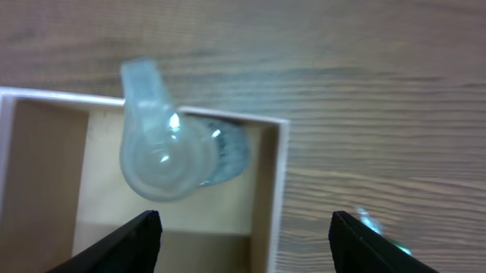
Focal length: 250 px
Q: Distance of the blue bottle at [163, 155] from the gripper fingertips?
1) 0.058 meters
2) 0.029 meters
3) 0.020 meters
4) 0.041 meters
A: 4
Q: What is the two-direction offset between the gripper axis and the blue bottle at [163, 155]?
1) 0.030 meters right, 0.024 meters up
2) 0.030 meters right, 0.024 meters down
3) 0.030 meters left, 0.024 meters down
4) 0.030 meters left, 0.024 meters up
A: 4
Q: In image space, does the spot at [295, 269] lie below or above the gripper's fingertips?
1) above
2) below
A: 2
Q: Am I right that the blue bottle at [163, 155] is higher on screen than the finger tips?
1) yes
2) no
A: 1
